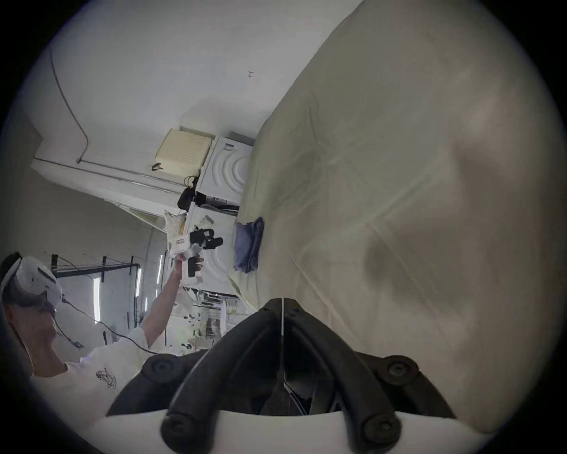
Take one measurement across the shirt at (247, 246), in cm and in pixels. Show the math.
Physical size ≈ 16.1 cm
Edge pixels: (245, 273), (250, 222)
Size in the image = √((250 - 245)² + (273 - 222)²) = 51 px
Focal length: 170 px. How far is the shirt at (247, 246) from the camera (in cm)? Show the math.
Depth = focal length · physical size / size in the image = 170 · 16.1 / 51 = 53.7 cm
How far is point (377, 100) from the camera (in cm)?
16.1
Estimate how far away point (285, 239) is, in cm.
33.4
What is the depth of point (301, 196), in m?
0.307
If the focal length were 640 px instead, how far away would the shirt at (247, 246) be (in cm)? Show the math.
Depth = focal length · physical size / size in the image = 640 · 16.1 / 51 = 202.0 cm
